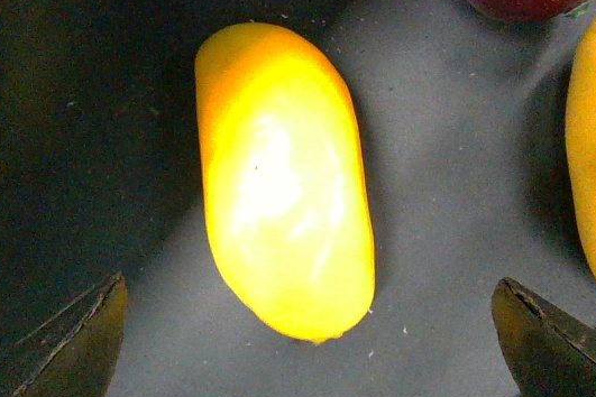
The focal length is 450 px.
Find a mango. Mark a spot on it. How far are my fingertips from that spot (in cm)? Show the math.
Where the fingertips would meet: at (307, 292), depth ≈ 10.0 cm
Mango: at (282, 179), depth ≈ 14.4 cm
Ahead = object depth − fingertip depth = 14.4 − 10.0 = 4.4 cm
Right of the fingertips ≈ -0.5 cm
Down from the fingertips ≈ -2.6 cm
Distance = √(ahead² + right² + down²) = √(4.4² + (-0.5)² + (-2.6)²) = 5.1 cm
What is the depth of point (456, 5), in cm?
17.6
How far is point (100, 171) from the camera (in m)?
0.209
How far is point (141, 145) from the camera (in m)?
0.204
